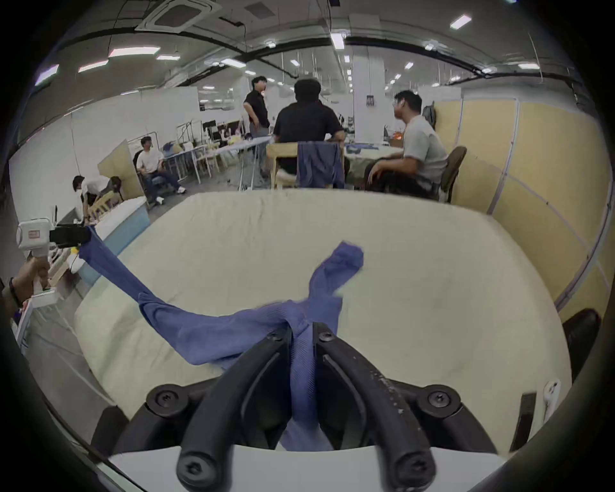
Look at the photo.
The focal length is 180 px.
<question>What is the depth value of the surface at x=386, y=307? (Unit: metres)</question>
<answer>Approximately 0.380 metres</answer>
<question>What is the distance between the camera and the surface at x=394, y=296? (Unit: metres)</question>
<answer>Approximately 0.400 metres</answer>
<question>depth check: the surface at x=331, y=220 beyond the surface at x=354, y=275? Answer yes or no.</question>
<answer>Yes</answer>
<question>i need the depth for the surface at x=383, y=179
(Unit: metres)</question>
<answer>Approximately 1.170 metres</answer>
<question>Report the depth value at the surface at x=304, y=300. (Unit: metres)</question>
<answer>Approximately 0.408 metres</answer>
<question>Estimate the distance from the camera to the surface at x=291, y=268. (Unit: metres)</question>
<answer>Approximately 0.500 metres</answer>
